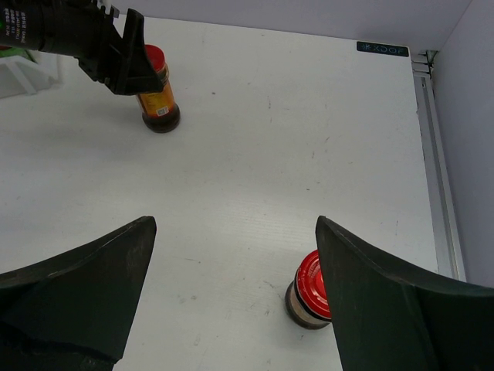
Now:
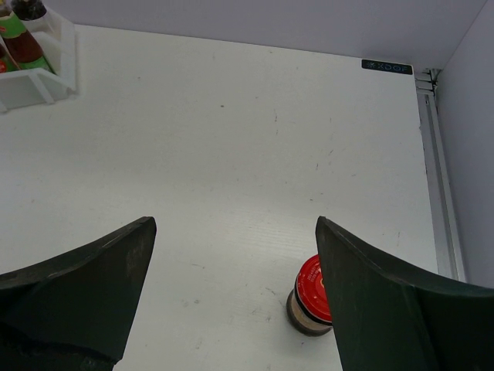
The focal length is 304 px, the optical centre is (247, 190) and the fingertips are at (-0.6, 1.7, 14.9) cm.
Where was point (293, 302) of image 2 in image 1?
[293, 297]
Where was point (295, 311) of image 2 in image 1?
[294, 306]
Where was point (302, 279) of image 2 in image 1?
[302, 275]
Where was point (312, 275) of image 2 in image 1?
[313, 271]
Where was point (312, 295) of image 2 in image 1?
[313, 291]
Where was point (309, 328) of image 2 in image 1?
[309, 322]
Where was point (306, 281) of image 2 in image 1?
[306, 277]
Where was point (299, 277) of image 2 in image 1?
[298, 273]
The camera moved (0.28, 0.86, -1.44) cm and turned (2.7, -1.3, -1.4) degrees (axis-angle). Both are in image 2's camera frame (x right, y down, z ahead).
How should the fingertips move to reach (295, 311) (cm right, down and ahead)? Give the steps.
Match in image 1: (294, 306)
Lens distortion: small
Corrected for the turn = (294, 306) rotated by (-2.7, 1.3, 1.4) degrees = (299, 324)
Disparity in y = 324 − 311 = 13 px
Pixels from centre = 324 − 190 = 134 px
Depth = (focal length × move down − pixels from centre × move ahead) / disparity = (304 × 0.86 − 134 × (-1.44)) / 13 = (261.44 − (-192.96)) / 13 = 454.4 / 13 = 35.0 cm
Right of the camera ≈ 5.6 cm
Down from the camera ≈ 14.1 cm
From the fingertips = (right, down, depth) − fingertips = (5.6, 14.1, 35.0) − (-0.6, 1.7, 14.9) = (6.2, 12.4, 20.1) cm
Would closing now pinch that exact spot? no
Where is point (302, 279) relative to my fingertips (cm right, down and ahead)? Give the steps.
Match in image 1: (302, 275)
Lens distortion: small
Corrected for the turn = (302, 275) rotated by (-2.7, 1.3, 1.4) degrees = (308, 293)
Disparity in y = 293 − 279 = 14 px
Pixels from centre = 293 − 190 = 103 px
Depth = (focal length × move down − pixels from centre × move ahead) / disparity = (304 × 0.86 − 103 × (-1.44)) / 14 = (261.44 − (-148.32)) / 14 = 409.76 / 14 = 29.3 cm
Right of the camera = (x − centre x) × depth / focal length = (302 − 247) × 29.3 / 304 = 5.3 cm
Down from the camera = (y − centre y) × depth / focal length = (279 − 190) × 29.3 / 304 = 8.6 cm
From the fingertips = (right, down, depth) − fingertips = (5.3, 8.6, 29.3) − (-0.6, 1.7, 14.9) = (5.9, 6.9, 14.4) cm
Would closing now pinch that exact spot? no
